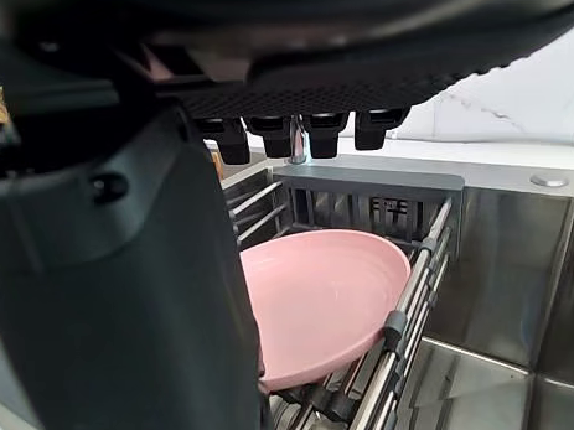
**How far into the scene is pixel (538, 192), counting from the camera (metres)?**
~0.301 m

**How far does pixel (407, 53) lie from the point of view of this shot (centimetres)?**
~5.3 cm

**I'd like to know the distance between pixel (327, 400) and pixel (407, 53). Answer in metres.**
~0.205 m

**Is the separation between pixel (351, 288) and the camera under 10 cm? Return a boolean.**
false

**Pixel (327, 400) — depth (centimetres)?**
~21.2 cm

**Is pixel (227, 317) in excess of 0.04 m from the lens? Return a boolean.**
true

